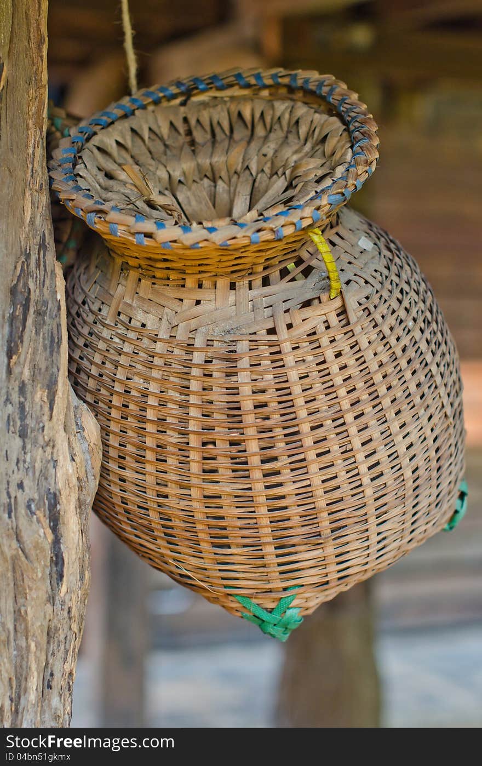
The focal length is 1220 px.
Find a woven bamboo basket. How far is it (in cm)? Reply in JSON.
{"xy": [254, 342], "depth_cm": 63.1}
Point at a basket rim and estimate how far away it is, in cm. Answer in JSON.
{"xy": [233, 229], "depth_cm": 60.2}
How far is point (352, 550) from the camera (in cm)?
65.8
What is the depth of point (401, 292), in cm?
67.5
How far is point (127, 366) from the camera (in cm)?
64.6
